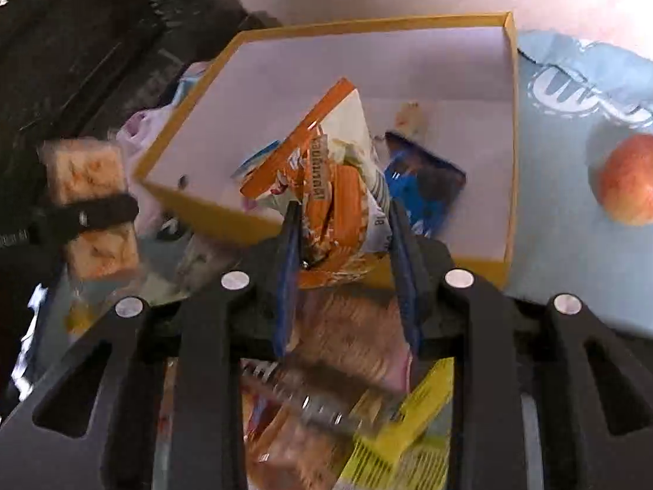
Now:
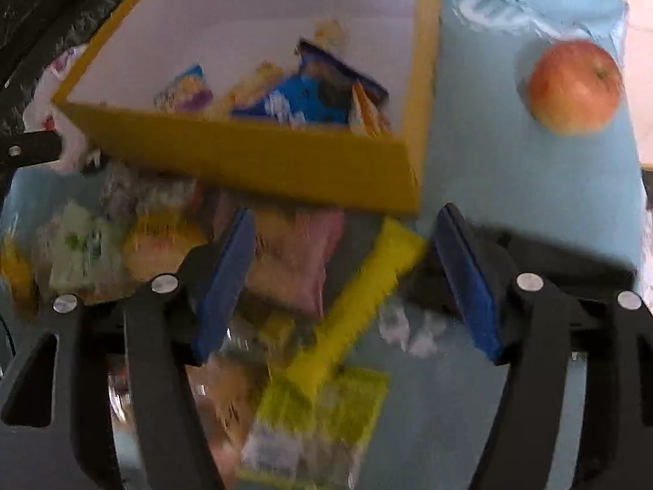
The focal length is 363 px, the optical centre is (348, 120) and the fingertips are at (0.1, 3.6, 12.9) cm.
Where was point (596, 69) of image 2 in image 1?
out of view
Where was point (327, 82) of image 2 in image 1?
[422, 176]
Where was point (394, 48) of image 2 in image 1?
[475, 135]
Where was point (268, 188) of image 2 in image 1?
[360, 277]
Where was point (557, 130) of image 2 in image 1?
[625, 221]
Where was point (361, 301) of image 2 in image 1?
[444, 381]
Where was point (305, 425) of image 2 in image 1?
[385, 484]
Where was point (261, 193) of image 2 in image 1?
[352, 281]
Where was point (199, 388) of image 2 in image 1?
[286, 453]
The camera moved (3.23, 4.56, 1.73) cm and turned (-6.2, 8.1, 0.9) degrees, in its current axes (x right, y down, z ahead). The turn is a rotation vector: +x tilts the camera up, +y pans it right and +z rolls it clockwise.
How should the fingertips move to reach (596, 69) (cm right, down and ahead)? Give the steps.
In image 1: out of view, so can't triangulate
Depth by eye ≈ 21.7 cm
Right of the camera ≈ 18.0 cm
Down from the camera ≈ -3.7 cm
Offset = (right, down, depth) − fingertips = (18.0, -3.7, 21.7) − (0.1, 3.6, 12.9) = (17.9, -7.3, 8.8) cm
Between the fingers? no
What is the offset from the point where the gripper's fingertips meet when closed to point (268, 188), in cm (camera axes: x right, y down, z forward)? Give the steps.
In image 1: (360, 277)
Lens distortion: too large to triangulate
Depth by eye ≈ 25.9 cm
Right of the camera ≈ -5.9 cm
Down from the camera ≈ 4.9 cm
Offset = (right, down, depth) − fingertips = (-5.9, 4.9, 25.9) − (0.1, 3.6, 12.9) = (-6.0, 1.3, 13.0) cm
Between the fingers? no
